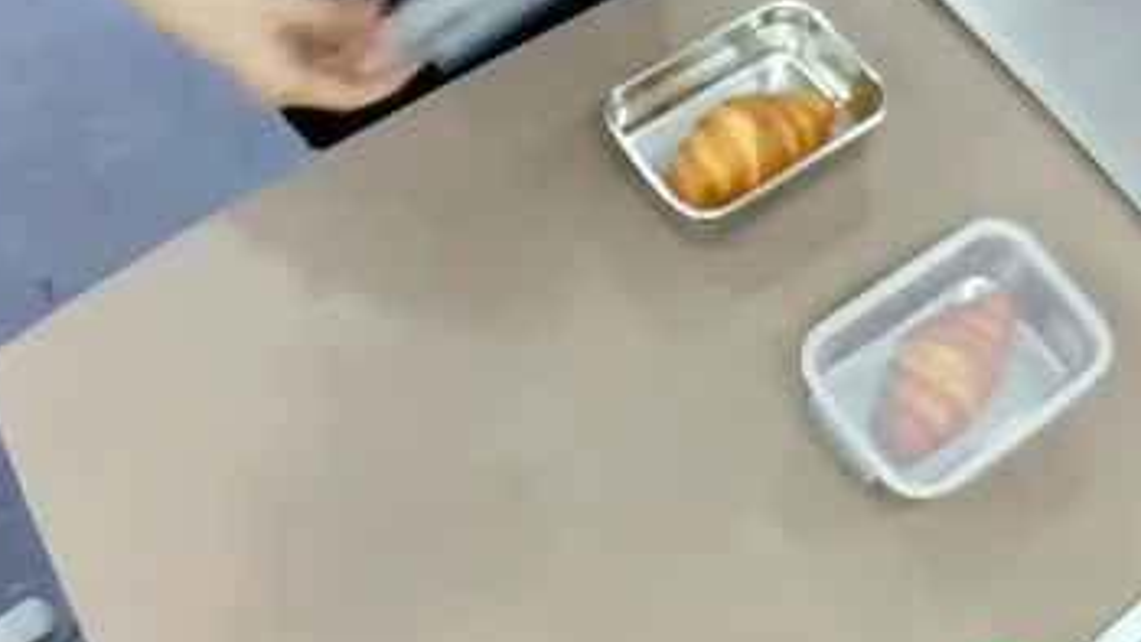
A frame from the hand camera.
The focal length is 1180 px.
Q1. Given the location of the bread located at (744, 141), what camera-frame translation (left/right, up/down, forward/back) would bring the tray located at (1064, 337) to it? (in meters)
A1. left 0.215 meters, up 0.136 meters and forward 0.041 meters

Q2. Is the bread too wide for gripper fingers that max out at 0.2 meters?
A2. no

